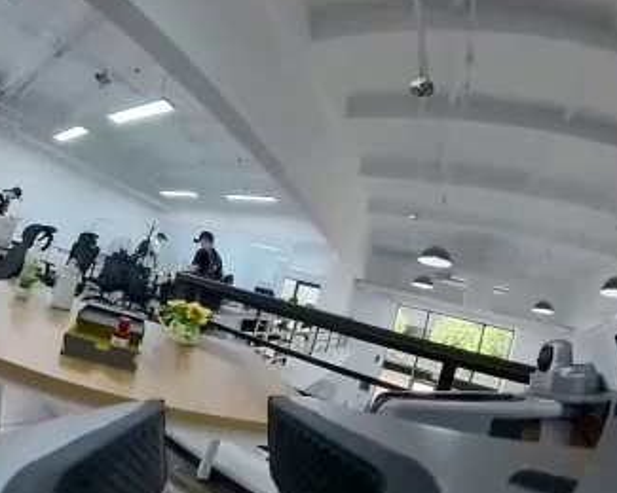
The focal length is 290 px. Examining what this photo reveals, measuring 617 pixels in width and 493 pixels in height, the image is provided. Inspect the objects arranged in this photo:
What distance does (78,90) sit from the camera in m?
3.485

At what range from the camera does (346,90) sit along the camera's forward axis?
358.4cm

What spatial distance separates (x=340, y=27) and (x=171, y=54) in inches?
73.72

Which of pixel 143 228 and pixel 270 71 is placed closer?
pixel 270 71

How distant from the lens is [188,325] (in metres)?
0.951

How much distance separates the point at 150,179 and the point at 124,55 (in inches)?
125.42

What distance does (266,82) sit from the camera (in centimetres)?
211.6

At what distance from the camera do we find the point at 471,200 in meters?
5.286

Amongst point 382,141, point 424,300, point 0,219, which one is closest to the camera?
point 0,219

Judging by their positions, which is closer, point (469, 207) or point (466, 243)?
point (469, 207)

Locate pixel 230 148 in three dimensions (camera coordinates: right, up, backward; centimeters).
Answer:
(-142.3, 191.3, -524.8)

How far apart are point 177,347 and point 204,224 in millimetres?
5690

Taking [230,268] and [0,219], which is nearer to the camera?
[0,219]

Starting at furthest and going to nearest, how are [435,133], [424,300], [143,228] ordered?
1. [424,300]
2. [143,228]
3. [435,133]

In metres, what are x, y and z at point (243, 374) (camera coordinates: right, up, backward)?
(-0.197, -0.426, -0.877)

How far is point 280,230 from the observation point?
6.229 m

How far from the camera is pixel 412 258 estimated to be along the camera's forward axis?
6813 millimetres

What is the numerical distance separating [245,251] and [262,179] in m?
1.643

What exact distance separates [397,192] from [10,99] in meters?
7.677

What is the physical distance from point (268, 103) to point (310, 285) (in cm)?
416.4

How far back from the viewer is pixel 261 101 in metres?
2.080

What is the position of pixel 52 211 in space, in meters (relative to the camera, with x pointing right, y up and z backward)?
(-5.044, 0.816, -4.237)

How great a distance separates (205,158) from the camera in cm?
568.7
